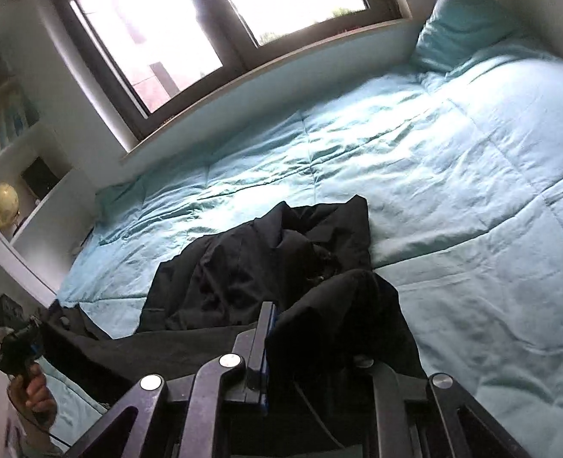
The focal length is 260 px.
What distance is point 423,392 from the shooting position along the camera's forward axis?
0.062 meters

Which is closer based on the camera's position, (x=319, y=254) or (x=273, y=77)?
(x=319, y=254)

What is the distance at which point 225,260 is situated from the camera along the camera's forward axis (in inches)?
15.35

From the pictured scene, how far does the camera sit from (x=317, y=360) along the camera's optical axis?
83 mm

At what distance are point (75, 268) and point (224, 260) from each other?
0.932m

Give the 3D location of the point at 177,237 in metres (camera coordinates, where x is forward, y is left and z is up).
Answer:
(0.658, 0.275, -0.019)

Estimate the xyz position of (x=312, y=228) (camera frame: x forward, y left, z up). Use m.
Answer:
(0.439, -0.051, 0.001)

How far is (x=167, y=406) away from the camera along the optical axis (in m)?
0.060

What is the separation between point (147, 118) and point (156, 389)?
1.258 metres

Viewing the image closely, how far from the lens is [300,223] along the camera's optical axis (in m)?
0.454

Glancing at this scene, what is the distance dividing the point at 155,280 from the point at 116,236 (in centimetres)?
57.9

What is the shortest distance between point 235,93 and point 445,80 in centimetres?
67.5

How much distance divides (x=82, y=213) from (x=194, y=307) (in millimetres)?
1394

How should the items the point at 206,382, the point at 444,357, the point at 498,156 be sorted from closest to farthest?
the point at 206,382 → the point at 444,357 → the point at 498,156

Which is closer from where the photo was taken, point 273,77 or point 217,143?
point 273,77

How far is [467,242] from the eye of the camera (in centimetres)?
29.1

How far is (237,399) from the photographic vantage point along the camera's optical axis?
64mm

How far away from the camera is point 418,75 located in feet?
2.067

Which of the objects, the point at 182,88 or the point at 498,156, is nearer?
the point at 498,156

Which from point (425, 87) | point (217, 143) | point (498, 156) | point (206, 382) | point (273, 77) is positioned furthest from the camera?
point (217, 143)

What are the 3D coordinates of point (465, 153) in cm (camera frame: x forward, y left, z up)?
(35.4, -31.1, 13.6)

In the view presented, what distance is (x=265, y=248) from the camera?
0.379m

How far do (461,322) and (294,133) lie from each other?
2.182 ft
